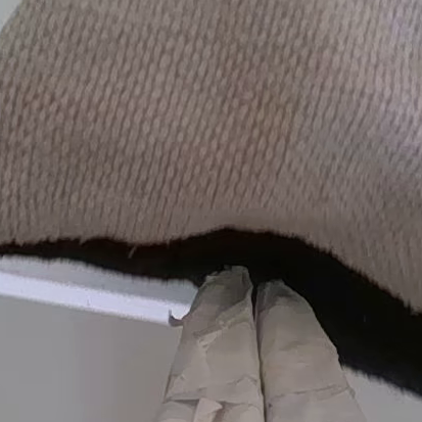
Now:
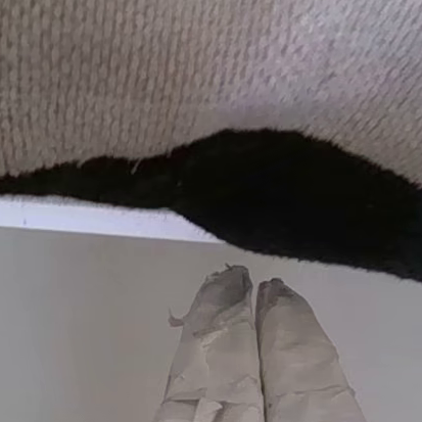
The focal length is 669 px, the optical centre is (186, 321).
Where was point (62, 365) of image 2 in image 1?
[102, 402]
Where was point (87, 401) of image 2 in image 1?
out of view
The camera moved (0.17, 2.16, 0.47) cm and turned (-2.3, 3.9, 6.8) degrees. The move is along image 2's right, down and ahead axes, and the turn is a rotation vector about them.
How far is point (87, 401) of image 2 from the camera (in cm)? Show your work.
Same point in image 1: out of view, so can't triangulate
Estimated depth ≈ 63.7 cm
